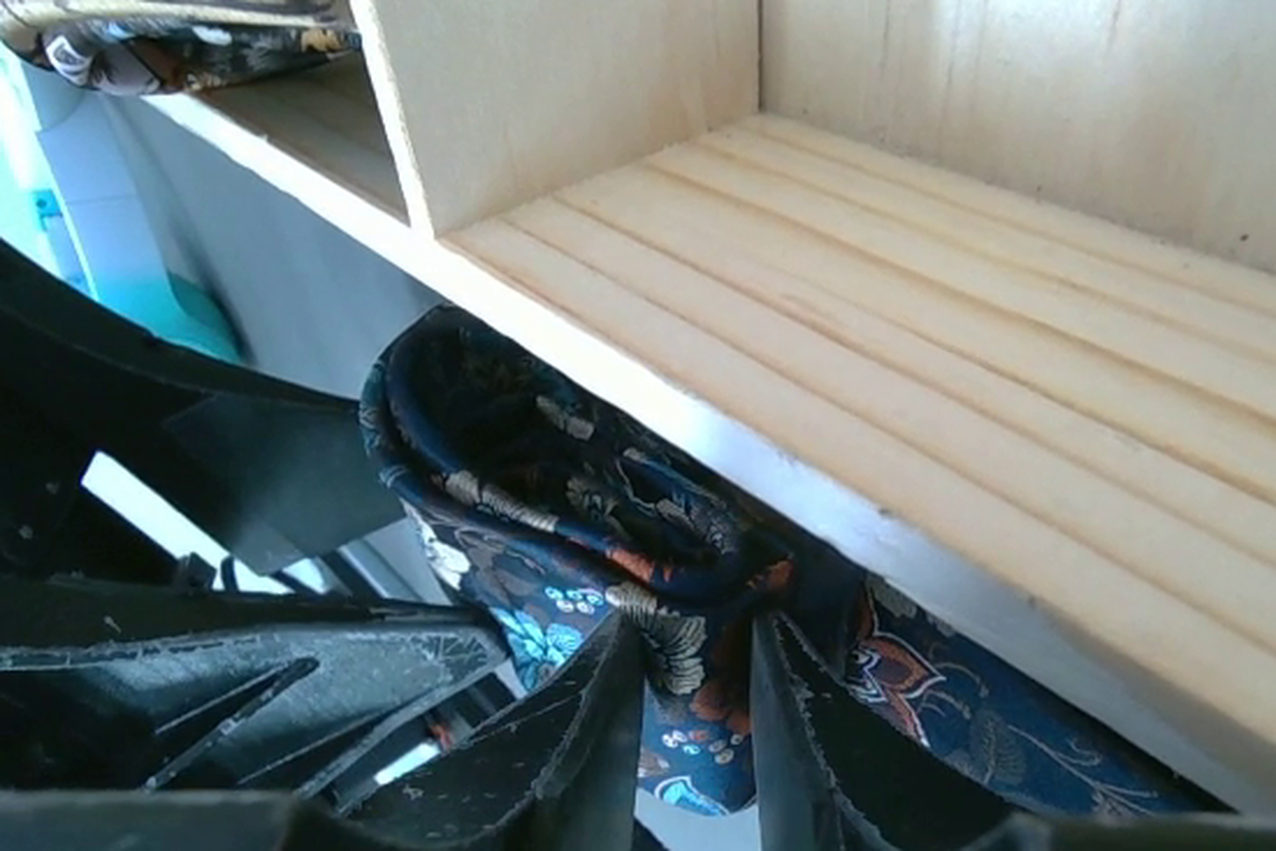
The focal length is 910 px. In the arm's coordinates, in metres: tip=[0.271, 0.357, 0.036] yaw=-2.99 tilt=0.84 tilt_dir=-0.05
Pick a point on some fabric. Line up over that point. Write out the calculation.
Fabric: at (128, 17)
Where the gripper would land: (696, 624)
Gap right in the image ≈ -0.029 m
Gap up in the image ≈ 0.092 m
Image right, in the arm's axes = (cos(yaw), sin(yaw)) = (cos(-2.99), sin(-2.99)) = (-0.989, -0.151)
Image up, in the arm's axes = (-sin(yaw), cos(yaw)) = (0.151, -0.989)
Move = gap right × image right + gap up × image up = -0.029 × (-0.989, -0.151) + 0.092 × (0.151, -0.989) = (0.043, -0.087) m
Target = tip + move = (0.271, 0.357) + (0.043, -0.087) = (0.314, 0.270) m
Length of the move = √(0.043² + (-0.087)²) = 0.097 m
Lined up before the move (within 0.02 m)? 0.097 ≥ 0.02, so no
